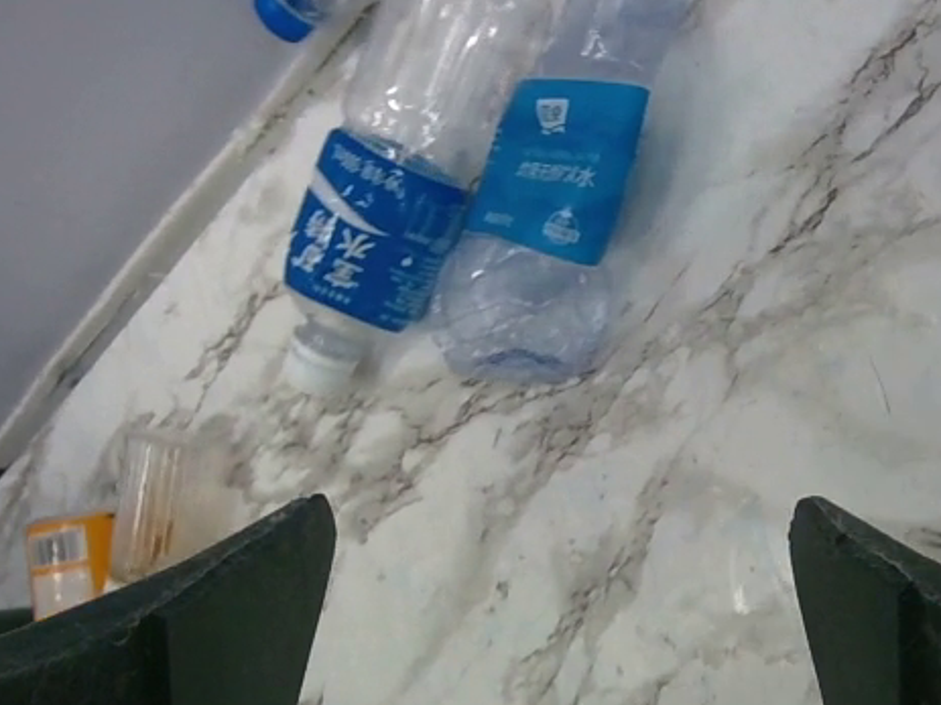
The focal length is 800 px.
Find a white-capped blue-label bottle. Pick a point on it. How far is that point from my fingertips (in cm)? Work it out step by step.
Where the fingertips would meet: pixel (558, 520), depth ≈ 14.9 cm
White-capped blue-label bottle: pixel (464, 19), depth ≈ 30.6 cm
Ahead = object depth - fingertip depth = 30.6 - 14.9 = 15.7 cm
Right of the fingertips ≈ -4.3 cm
Down from the fingertips ≈ -17.3 cm
Distance = √(ahead² + right² + down²) = √(15.7² + (-4.3)² + (-17.3)²) = 23.8 cm
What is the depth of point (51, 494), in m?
0.575
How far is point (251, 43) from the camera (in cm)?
43.6
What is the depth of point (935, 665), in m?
0.087
